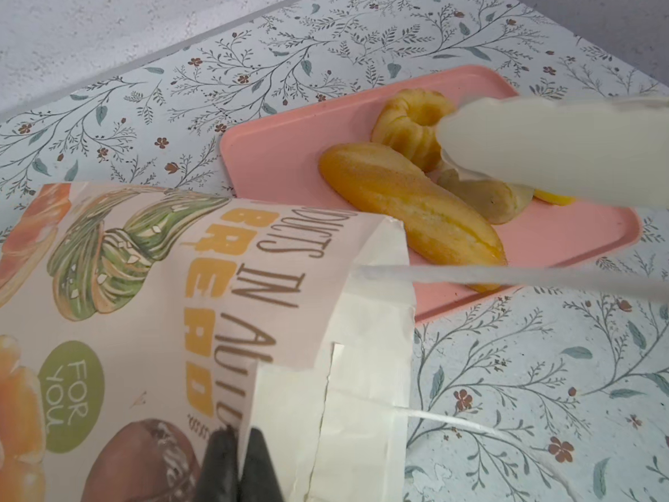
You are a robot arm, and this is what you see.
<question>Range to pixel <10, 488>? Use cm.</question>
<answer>About 11 cm</answer>
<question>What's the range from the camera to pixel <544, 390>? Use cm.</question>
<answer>About 38 cm</answer>
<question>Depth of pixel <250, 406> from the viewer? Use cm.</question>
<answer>About 10 cm</answer>
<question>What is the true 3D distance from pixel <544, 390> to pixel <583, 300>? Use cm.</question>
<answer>About 10 cm</answer>
